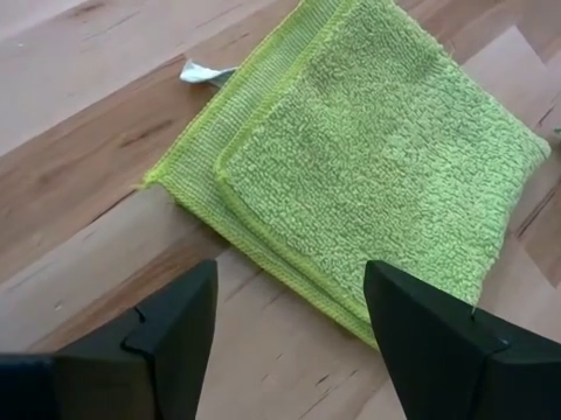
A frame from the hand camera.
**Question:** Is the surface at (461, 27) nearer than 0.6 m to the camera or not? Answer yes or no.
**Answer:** yes

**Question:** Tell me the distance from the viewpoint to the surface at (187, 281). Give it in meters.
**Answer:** That's 0.087 m.

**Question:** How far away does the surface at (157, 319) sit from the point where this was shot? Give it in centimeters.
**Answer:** Somewhere near 6.8 cm.

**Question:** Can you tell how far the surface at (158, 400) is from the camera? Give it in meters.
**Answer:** I'd estimate 0.060 m.

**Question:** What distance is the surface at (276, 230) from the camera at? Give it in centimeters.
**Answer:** The camera is 16.3 cm from the surface at (276, 230).

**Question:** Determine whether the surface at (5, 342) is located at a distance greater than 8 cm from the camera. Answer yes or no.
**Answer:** yes

